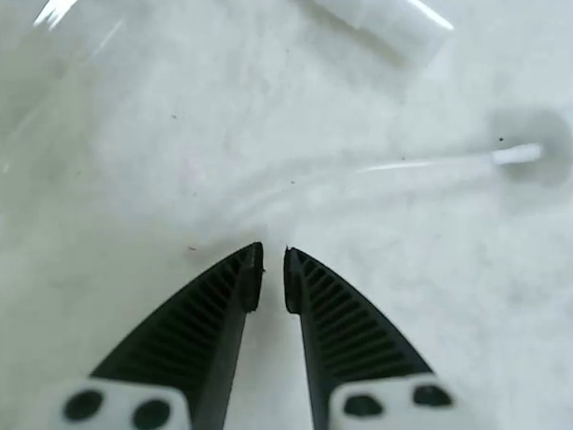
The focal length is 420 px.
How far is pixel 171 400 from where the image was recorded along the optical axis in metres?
0.074

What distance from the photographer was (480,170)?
14.3 cm

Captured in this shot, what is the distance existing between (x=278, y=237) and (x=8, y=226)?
0.099m

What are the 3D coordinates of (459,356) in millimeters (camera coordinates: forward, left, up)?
(139, -58, -47)

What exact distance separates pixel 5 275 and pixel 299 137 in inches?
4.61

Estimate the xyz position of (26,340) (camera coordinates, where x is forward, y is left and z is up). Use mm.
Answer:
(151, 92, -44)

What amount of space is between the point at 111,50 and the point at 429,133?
0.120 meters

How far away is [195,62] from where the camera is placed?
154mm

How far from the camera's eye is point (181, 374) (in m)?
0.085

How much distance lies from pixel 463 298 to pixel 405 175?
0.046 metres

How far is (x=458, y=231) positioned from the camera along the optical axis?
0.143m

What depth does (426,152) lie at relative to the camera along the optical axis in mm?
144

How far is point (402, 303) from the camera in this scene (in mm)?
142

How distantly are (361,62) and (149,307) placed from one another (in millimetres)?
113

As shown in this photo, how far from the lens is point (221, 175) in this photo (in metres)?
0.148

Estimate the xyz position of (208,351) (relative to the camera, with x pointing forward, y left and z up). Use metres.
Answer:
(0.093, 0.017, -0.030)

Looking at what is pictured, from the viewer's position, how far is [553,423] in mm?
134

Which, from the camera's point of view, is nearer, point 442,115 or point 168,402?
point 168,402

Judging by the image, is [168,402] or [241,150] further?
[241,150]

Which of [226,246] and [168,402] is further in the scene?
[226,246]

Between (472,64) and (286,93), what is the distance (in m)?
0.066
